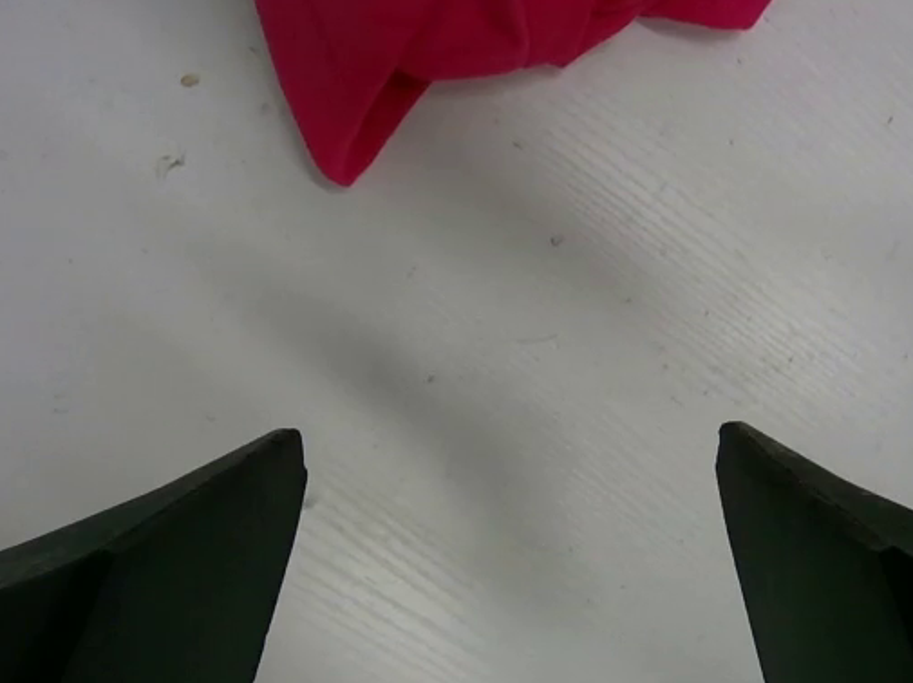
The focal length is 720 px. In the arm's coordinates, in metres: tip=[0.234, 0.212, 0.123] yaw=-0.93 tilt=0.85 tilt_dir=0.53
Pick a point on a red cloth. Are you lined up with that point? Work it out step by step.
Red cloth: pixel (380, 4)
Going straight down, the gripper lands at: (485, 395)
Offset right in the picture ≈ -0.030 m
Offset up in the picture ≈ 0.115 m
Picture right, in the arm's axes = (cos(yaw), sin(yaw)) = (cos(-0.93), sin(-0.93)) = (0.598, -0.802)
Picture up, in the arm's axes = (-sin(yaw), cos(yaw)) = (0.802, 0.598)
Move = offset right × picture right + offset up × picture up = -0.030 × (0.598, -0.802) + 0.115 × (0.802, 0.598) = (0.074, 0.093) m
New position = tip + move = (0.234, 0.212) + (0.074, 0.093) = (0.308, 0.305) m
Length of the move = √(0.074² + 0.093²) = 0.119 m
Lined up (within 0.02 m)? 0.119 ≥ 0.02, so no
